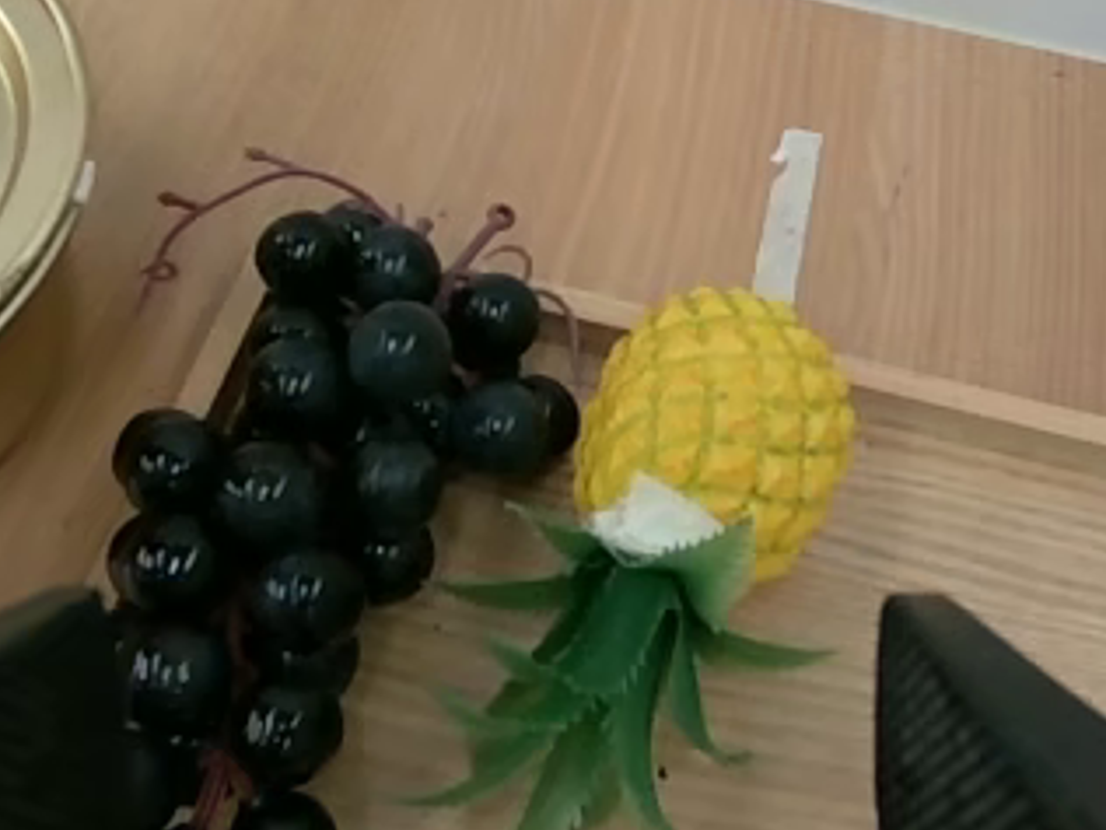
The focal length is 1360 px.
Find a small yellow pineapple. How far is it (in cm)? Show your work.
Position in the image: (719, 397)
Opposite edges: (604, 378), (840, 468)
Apparent size = √((840 - 604)² + (468 - 378)²) = 253 px
Actual size ≈ 5.2 cm
Depth = focal length · actual size / apparent size = 1360 · 5.2 / 253 = 28.0 cm
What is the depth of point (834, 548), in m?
0.321
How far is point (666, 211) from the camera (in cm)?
38.7
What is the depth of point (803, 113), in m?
0.413
